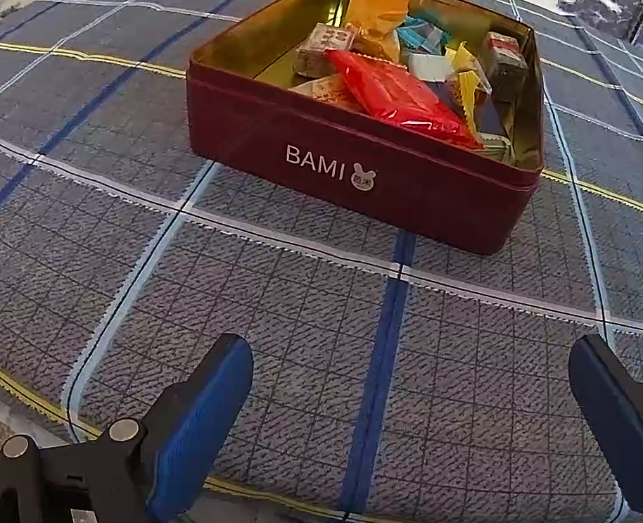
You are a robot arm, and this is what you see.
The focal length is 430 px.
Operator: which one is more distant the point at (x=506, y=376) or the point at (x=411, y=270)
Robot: the point at (x=411, y=270)
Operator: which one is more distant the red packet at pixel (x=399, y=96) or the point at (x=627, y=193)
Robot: the point at (x=627, y=193)
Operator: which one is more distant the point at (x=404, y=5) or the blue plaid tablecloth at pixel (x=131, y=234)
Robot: the point at (x=404, y=5)
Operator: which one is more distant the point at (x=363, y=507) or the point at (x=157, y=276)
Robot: the point at (x=157, y=276)
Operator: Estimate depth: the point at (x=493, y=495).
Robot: 12.6 cm
